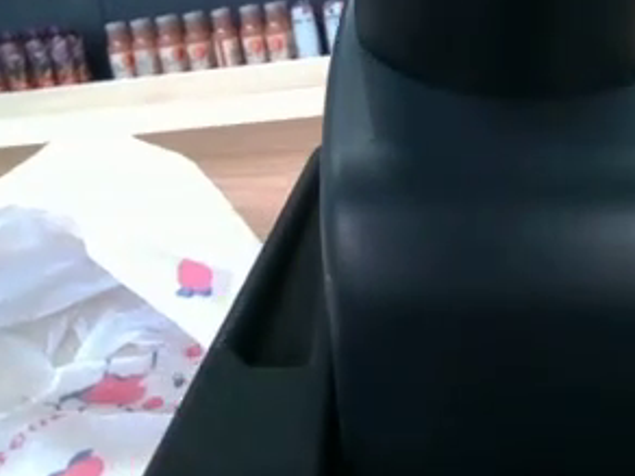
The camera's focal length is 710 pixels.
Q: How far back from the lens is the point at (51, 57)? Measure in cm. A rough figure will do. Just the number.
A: 198
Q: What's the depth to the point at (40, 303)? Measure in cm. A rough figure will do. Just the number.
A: 56
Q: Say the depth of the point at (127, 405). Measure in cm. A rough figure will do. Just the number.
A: 49
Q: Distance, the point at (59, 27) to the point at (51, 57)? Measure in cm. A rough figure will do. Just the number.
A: 20
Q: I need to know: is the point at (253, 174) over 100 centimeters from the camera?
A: No.
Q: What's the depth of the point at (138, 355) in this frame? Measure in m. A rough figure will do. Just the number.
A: 0.54
